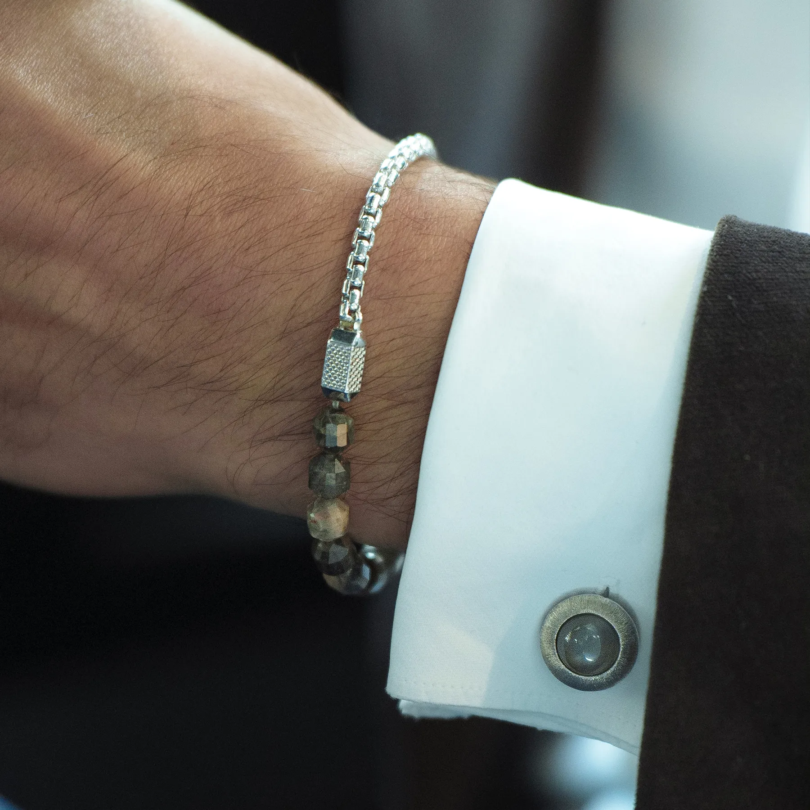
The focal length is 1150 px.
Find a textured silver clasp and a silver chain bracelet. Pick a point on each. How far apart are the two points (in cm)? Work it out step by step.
Textured silver clasp: at (344, 364), depth ≈ 21.0 cm
Silver chain bracelet: at (339, 389), depth ≈ 21.1 cm
Gap across the image ≈ 0.5 cm
Depth gap = 21.1 - 21.0 = 0.1 cm
Total distance = sqrt(gap across the image^2 + depth gap^2) = sqrt(0.5^2 + 0.1^2) = 0.5 cm
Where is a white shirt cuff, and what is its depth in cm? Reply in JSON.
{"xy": [546, 459], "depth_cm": 20.0}
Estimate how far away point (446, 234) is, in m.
0.216
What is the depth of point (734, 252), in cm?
19.0
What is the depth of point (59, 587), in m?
0.267
